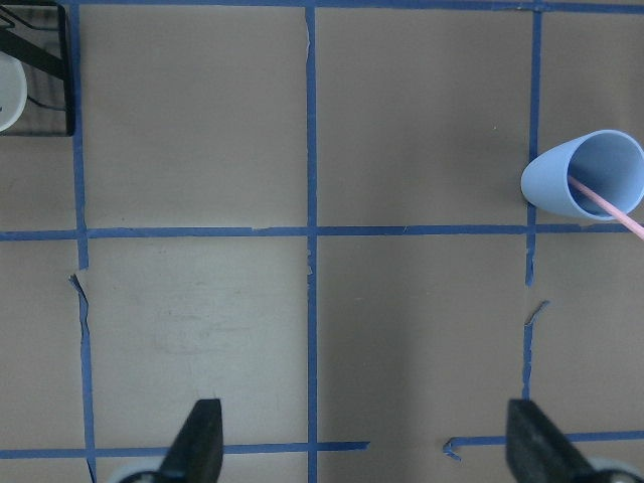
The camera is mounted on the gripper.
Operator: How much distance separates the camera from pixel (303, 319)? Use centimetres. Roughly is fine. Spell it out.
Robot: Fifty-one centimetres.
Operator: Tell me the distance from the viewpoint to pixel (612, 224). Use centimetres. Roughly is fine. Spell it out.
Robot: Fifty-two centimetres.
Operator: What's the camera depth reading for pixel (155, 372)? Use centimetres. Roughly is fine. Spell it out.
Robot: Fifty centimetres.
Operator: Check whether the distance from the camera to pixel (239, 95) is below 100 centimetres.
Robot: Yep.
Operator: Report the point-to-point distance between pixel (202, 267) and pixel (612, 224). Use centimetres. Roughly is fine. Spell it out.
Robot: Forty-five centimetres.
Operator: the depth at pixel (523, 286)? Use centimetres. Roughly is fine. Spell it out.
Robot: Fifty-two centimetres.
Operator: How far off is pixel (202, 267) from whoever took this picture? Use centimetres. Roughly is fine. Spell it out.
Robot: Fifty centimetres.
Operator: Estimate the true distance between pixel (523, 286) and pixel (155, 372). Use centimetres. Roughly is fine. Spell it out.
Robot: Forty-one centimetres.
